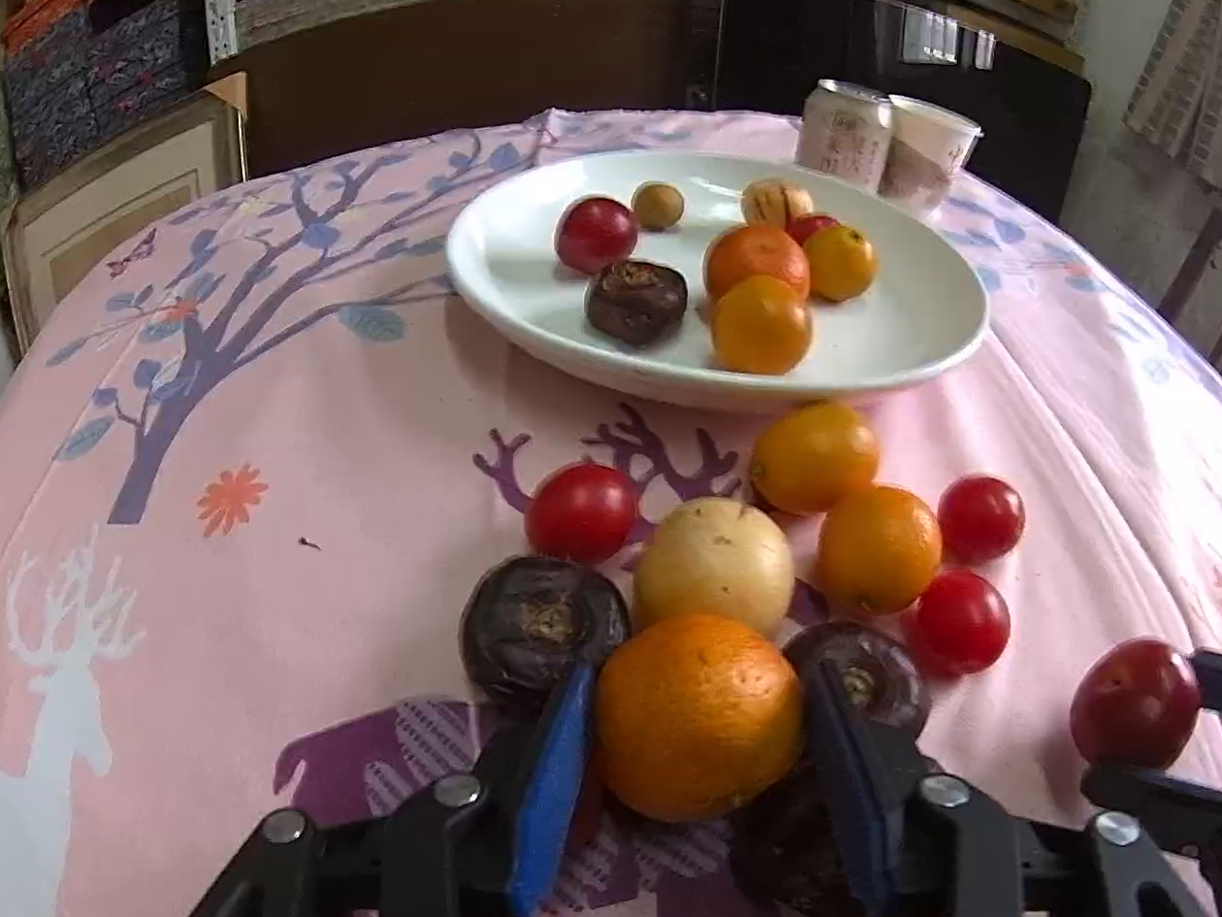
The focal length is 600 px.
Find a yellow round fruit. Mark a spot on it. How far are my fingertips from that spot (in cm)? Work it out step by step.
Where the fingertips would meet: at (698, 688), depth ≈ 13.1 cm
Yellow round fruit: at (720, 556), depth ≈ 14.1 cm
Forward = object depth − fingertip depth = 14.1 − 13.1 = 1.0 cm
Right of the fingertips ≈ 0.5 cm
Down from the fingertips ≈ -2.9 cm
Total distance = √(forward² + right² + down²) = √(1.0² + 0.5² + (-2.9)²) = 3.1 cm
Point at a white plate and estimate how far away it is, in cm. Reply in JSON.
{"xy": [919, 320], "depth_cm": 26.0}
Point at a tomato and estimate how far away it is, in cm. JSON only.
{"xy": [1135, 705], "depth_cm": 11.9}
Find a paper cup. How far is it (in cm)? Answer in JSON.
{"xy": [930, 141], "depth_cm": 33.2}
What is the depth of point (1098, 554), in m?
0.20
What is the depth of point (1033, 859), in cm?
6.6
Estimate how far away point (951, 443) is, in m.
0.23
